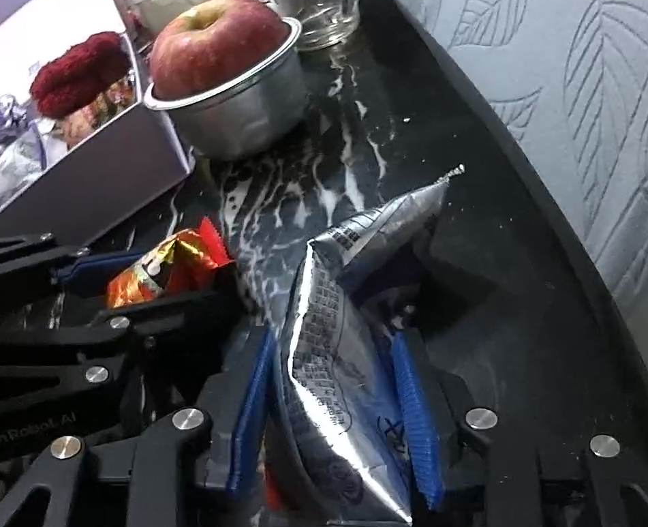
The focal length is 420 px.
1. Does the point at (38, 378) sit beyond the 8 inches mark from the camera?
No
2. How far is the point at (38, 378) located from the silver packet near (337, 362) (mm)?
Approximately 86 millimetres
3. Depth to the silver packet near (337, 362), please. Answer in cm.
Approximately 10.6 centimetres
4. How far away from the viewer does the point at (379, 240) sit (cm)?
Approximately 12.4 centimetres
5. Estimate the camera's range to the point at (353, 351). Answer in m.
Approximately 0.111 metres
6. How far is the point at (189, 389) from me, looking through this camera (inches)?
Approximately 6.2 inches
